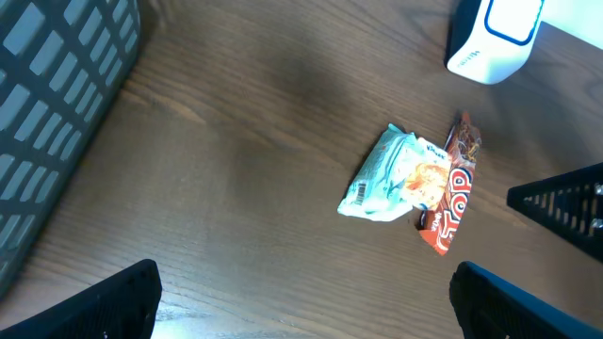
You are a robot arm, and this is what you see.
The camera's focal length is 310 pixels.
Nearer to camera: point x=108, y=221, or point x=219, y=82? Use a full sentence. Between point x=108, y=221 and point x=219, y=82, the lens is nearest to point x=108, y=221.
Does the camera see point x=272, y=45 from a shorter distance than point x=200, y=176? Return a boolean. False
From the camera, how far is point x=141, y=108? Roughly is fine. Use a full sentence. From the viewpoint of this photo, point x=141, y=108 is 32 centimetres away.
Looking at this photo, what's the depth of point x=20, y=78? Roughly is fine. Tell me briefly. The camera is separated from point x=20, y=78 by 16 centimetres.
How far is point x=208, y=201 from me, looking through this camera? Roughly is fine. Tell me briefly. The distance between the lens and point x=208, y=201 is 32 centimetres.
